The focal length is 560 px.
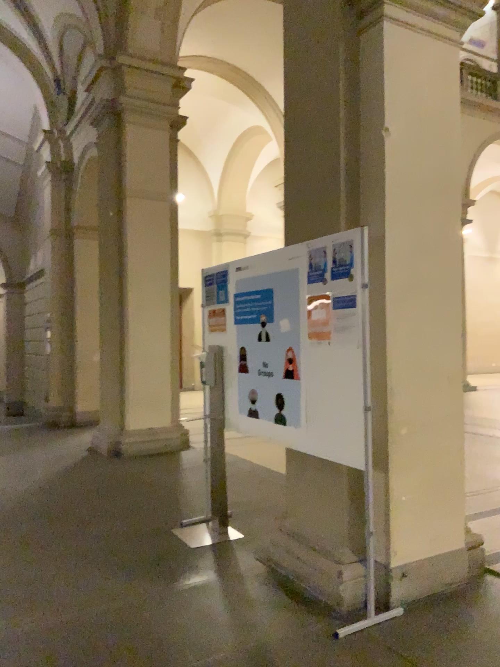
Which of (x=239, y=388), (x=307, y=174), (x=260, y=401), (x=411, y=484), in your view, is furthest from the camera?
(x=239, y=388)

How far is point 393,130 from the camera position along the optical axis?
2.93 metres

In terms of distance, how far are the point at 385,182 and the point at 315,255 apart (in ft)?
1.72

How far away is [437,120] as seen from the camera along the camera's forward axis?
10.1 ft

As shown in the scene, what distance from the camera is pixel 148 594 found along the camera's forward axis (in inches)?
118

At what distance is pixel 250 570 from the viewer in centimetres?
329

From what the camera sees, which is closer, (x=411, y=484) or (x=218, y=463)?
(x=411, y=484)

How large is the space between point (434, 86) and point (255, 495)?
3351mm

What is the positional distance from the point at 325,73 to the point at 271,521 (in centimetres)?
301

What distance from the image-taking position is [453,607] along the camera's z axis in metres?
2.86

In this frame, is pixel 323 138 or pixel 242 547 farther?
pixel 242 547

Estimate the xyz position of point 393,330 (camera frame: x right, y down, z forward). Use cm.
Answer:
(75, 2, 290)

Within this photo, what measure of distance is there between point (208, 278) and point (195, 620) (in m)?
2.24

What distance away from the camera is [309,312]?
2977 mm

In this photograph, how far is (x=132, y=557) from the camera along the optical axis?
3500 millimetres

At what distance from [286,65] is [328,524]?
2.67 m

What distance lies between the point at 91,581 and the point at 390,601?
5.44ft

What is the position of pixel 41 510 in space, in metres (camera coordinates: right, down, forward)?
(-1.65, 1.47, 4.43)

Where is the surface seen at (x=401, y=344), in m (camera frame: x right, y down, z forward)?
(0.80, 0.09, 2.94)

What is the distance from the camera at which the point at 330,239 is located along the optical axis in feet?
9.57

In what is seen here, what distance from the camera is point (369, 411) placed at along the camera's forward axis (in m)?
2.77

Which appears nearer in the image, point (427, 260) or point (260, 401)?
point (427, 260)

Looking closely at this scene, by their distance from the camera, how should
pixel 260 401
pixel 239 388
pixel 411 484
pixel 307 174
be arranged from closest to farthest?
1. pixel 411 484
2. pixel 307 174
3. pixel 260 401
4. pixel 239 388
